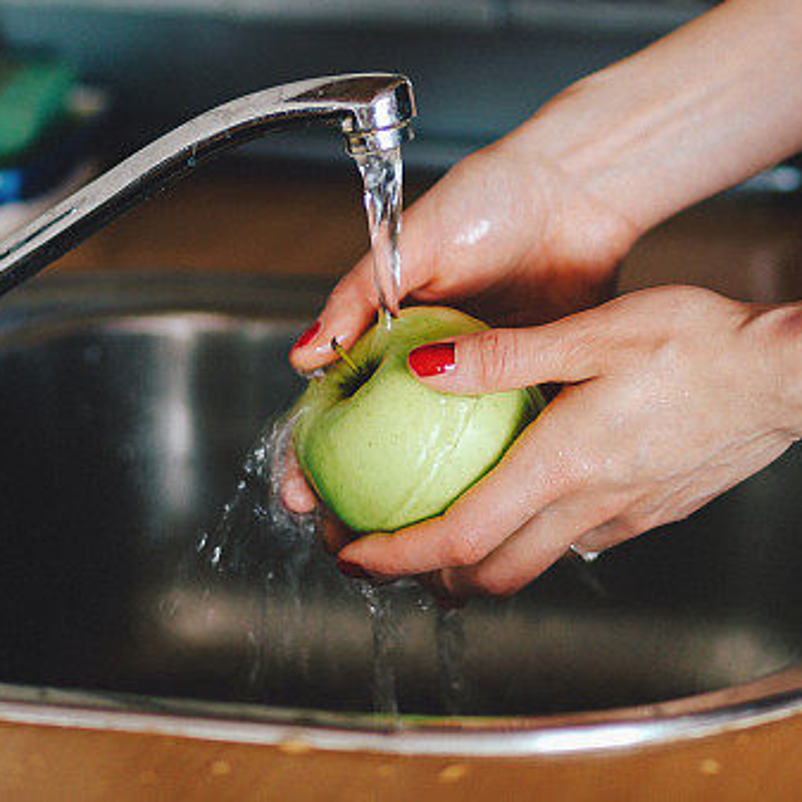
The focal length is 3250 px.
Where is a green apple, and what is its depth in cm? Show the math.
Pixel: (401, 427)
Opposite edges: (310, 481), (534, 389)
Apparent size = √((534 - 310)² + (481 - 389)²) = 242 px
Physical size ≈ 7.5 cm
Depth = focal length × physical size / apparent size = 3250 × 7.5 / 242 = 100.7 cm
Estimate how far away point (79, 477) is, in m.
1.184
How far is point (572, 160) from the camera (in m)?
1.124
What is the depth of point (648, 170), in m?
1.123
